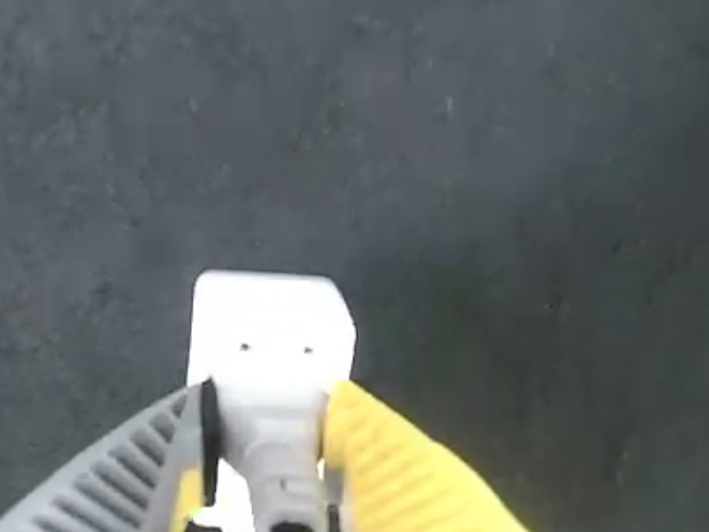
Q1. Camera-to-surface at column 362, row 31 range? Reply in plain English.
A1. The depth is 15.3 cm.

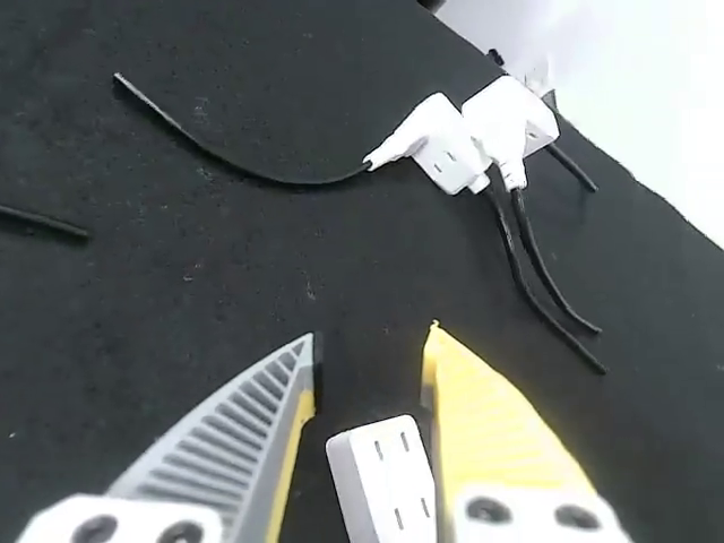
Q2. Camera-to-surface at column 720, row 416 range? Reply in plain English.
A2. The depth is 34.7 cm.

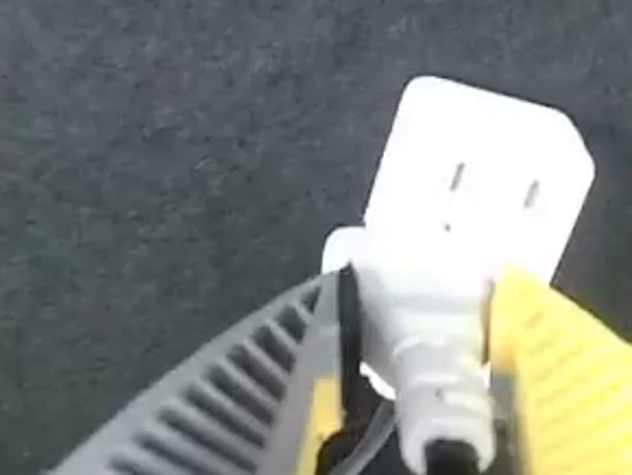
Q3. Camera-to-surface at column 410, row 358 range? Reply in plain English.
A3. The depth is 12.5 cm.

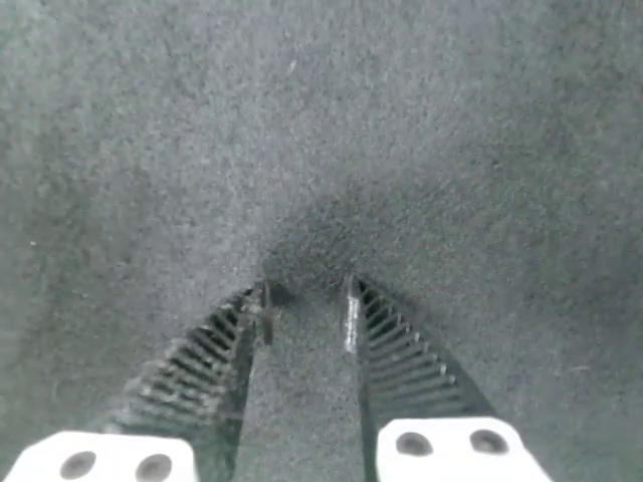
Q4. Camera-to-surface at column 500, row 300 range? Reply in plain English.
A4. The depth is 12.1 cm.

